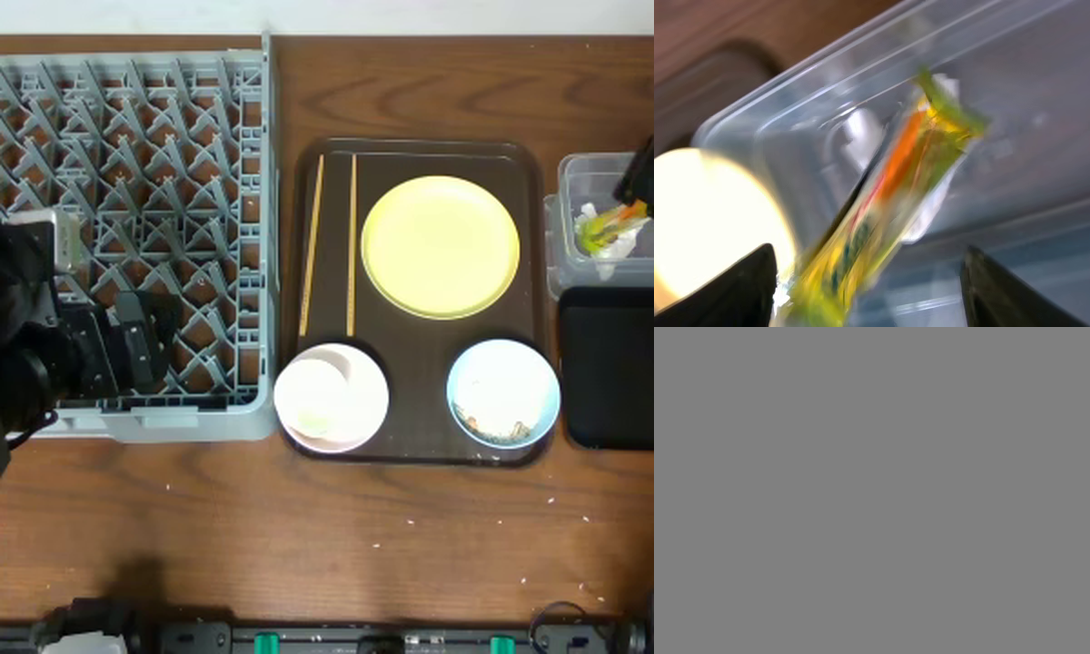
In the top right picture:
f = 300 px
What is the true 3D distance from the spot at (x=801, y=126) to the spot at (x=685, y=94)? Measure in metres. ~0.115 metres
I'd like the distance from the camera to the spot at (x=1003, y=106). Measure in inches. The depth is 7.3 inches.
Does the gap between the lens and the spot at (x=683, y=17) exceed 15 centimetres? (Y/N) Y.
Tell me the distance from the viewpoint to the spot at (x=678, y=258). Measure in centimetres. 28.6 centimetres.
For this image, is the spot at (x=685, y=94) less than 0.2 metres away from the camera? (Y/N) N.
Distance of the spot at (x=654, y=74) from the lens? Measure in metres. I'd estimate 0.254 metres.
